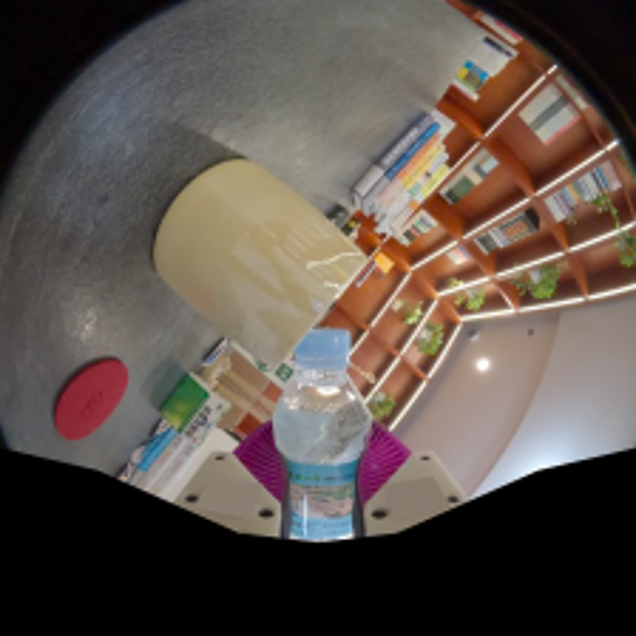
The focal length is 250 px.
Q1. Estimate how far the cream-coloured cup at (251,234) lies from point (344,137) in the physical scene. Answer in millimeters. Reply in plain English.
A1. The distance from point (344,137) to the cream-coloured cup at (251,234) is 175 millimetres.

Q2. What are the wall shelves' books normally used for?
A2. reading

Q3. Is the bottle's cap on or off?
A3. on

Q4. Any idea how far the spot at (177,421) is from the grey tabletop at (256,114)? Answer in millimeters. Reply in plain English.
A4. In the real scene, the spot at (177,421) and the grey tabletop at (256,114) are separated by 356 millimetres, point to point.

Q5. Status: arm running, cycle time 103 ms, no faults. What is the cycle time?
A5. 103 ms

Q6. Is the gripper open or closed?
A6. partly open, around a bottle

Q7. the spot at (177,421) further than 410 millimetres from cam
A7. No.

